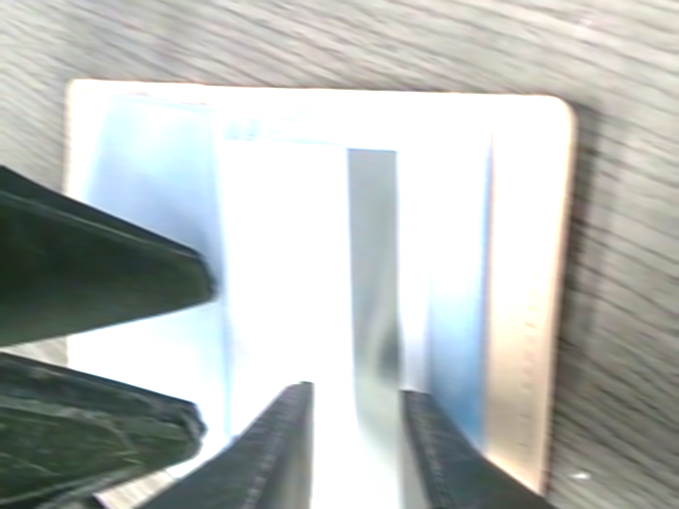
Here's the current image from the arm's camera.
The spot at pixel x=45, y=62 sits 24.2 cm from the camera.
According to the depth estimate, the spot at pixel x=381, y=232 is 14.9 cm from the camera.
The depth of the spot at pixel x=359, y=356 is 15.6 cm.
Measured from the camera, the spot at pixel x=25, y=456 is 14.3 cm away.
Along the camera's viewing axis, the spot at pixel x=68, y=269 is 17.7 cm out.
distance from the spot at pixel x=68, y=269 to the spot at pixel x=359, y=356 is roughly 7.1 cm
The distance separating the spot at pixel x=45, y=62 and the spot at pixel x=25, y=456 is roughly 14.1 cm.
